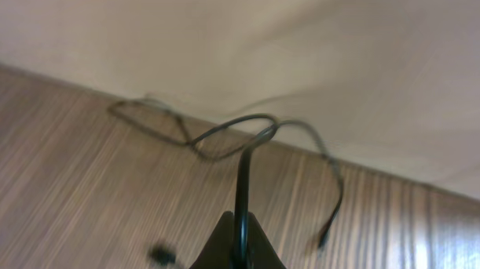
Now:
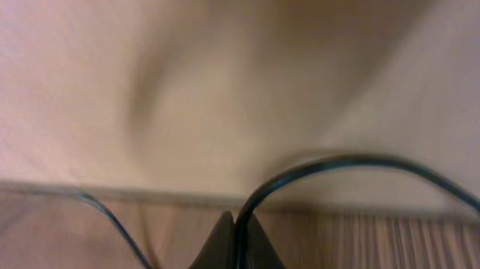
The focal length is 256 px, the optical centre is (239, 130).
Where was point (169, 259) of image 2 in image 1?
[203, 150]
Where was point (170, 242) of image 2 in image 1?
[204, 143]
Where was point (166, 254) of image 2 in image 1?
[202, 148]
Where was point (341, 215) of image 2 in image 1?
[288, 148]
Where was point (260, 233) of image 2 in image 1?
on the gripper
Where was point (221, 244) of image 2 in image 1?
on the gripper
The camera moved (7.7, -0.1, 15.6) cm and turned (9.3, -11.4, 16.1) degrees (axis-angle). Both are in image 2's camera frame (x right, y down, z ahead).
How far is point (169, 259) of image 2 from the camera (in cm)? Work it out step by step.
In image 1: (203, 150)
Lens distortion: small
Corrected for the turn = (203, 150) rotated by (-9.3, 11.4, -16.1) degrees = (266, 194)
Shift in x = 266 - 169 = 97 px
Pixels from centre = 266 - 239 = 27 px
Depth = (focal length * move right - pixels from centre * move ahead) / shift = (256 * 7.7 - 27 * 15.6) / 97 = (1971.2 - 421.2) / 97 = 1550 / 97 = 16.0 cm
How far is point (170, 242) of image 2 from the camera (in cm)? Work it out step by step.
In image 1: (204, 143)
Lens distortion: small
Corrected for the turn = (204, 143) rotated by (-9.3, 11.4, -16.1) degrees = (265, 187)
Shift in x = 265 - 170 = 95 px
Pixels from centre = 265 - 239 = 26 px
Depth = (focal length * move right - pixels from centre * move ahead) / shift = (256 * 7.7 - 26 * 15.6) / 95 = (1971.2 - 405.6) / 95 = 1565.6 / 95 = 16.5 cm
